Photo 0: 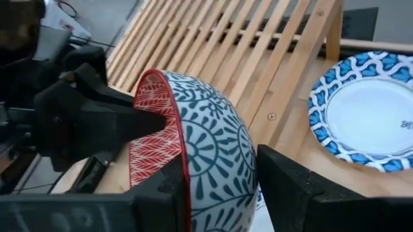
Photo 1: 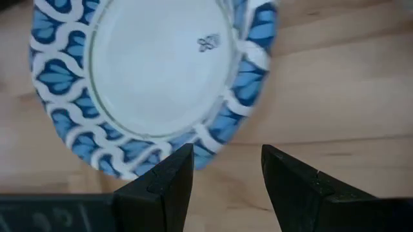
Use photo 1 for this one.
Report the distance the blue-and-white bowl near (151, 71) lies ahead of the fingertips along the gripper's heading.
It's 3.2 inches.
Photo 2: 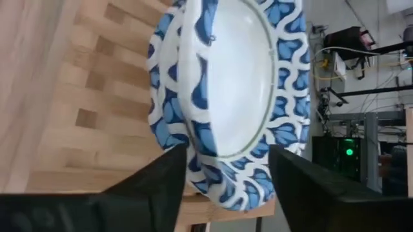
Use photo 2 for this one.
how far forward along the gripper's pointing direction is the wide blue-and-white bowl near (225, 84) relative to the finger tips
It's 4.2 inches.
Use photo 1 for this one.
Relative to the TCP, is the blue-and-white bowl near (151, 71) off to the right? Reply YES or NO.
NO.
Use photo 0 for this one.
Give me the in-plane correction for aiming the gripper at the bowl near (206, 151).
The offset is 0.5 inches to the left and 0.6 inches up.
